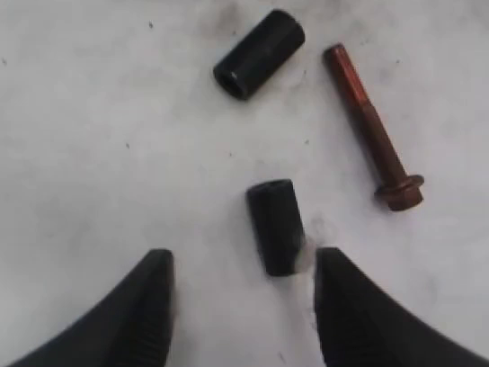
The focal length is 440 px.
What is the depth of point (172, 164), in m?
0.17
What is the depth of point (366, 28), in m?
0.20
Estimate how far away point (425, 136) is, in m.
0.21
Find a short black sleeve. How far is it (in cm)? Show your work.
Location: (276, 227)
Edges: (268, 181), (289, 274)
Size in pixels = sqrt((289 - 268)**2 + (274 - 181)**2) = 95 px
Physical size ~ 3.6 cm
Depth = focal length * physical size / size in pixels = 440 * 3.6 / 95 = 16.7 cm
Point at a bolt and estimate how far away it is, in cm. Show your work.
Location: (372, 129)
Edges: (324, 63), (411, 207)
Size in pixels = sqrt((411 - 324)**2 + (207 - 63)**2) = 168 px
Physical size ~ 7.1 cm
Depth = focal length * physical size / size in pixels = 440 * 7.1 / 168 = 18.6 cm
